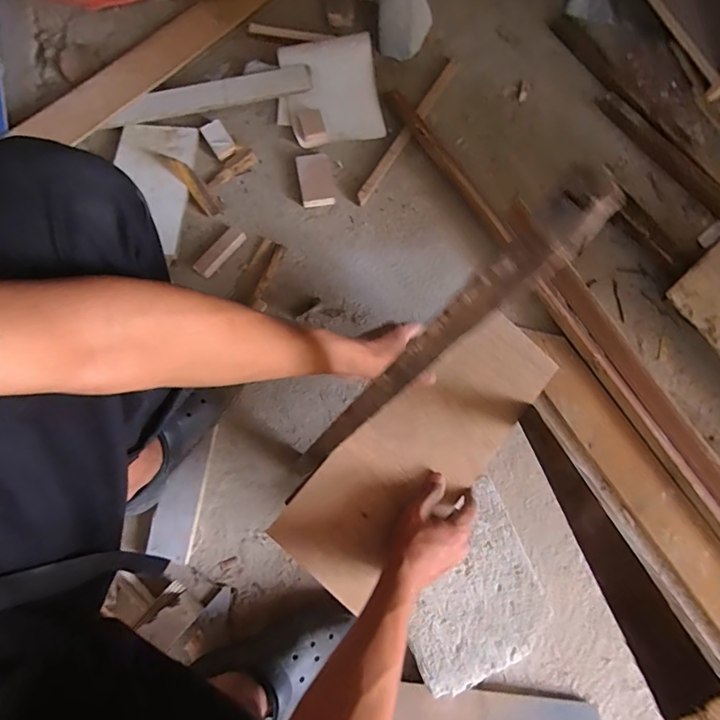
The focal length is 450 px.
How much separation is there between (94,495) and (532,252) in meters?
0.397

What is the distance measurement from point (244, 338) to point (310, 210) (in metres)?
0.536

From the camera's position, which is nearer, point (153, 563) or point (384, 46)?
point (153, 563)

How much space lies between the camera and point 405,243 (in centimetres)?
81.3

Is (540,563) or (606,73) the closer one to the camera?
(540,563)

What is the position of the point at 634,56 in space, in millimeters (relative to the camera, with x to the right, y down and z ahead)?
(554, -614, 908)

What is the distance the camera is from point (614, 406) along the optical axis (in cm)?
73.0

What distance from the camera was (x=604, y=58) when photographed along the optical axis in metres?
0.908

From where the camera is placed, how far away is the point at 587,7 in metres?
0.927

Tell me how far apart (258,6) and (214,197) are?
0.449 metres

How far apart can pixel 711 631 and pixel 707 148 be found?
0.858 metres

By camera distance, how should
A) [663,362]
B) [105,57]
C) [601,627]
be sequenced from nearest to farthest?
[601,627] → [663,362] → [105,57]

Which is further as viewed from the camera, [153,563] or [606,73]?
[606,73]

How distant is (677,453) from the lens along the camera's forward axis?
0.707 m

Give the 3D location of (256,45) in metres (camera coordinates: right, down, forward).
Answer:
(-0.204, -0.622, 0.889)

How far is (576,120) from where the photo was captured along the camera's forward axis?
879mm

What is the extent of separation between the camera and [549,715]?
0.624 m

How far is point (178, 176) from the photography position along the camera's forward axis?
79.8 centimetres

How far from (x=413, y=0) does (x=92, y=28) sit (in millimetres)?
624

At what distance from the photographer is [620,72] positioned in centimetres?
90.0

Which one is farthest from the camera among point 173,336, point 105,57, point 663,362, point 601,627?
point 105,57

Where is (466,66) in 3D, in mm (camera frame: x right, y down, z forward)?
(211, -581, 892)

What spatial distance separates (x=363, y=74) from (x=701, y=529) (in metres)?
0.958
